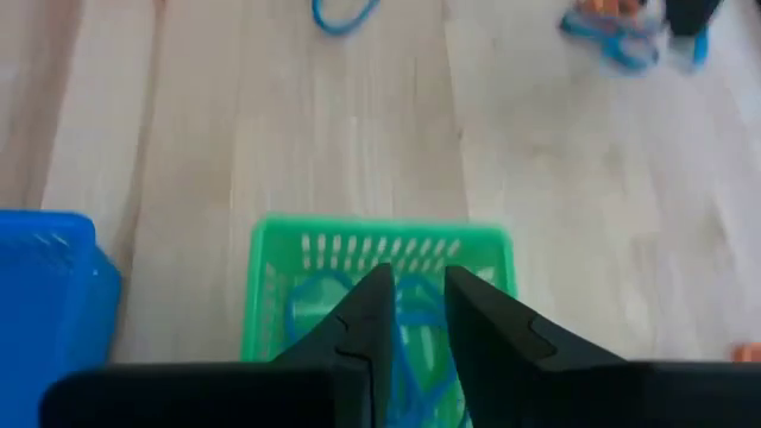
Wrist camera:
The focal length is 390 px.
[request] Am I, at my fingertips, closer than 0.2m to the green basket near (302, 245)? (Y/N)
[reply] Y
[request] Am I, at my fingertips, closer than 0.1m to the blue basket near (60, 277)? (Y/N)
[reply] N
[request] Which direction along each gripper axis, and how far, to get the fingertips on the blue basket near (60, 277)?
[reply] left: 0.169m, down: 0.039m, forward: 0.069m
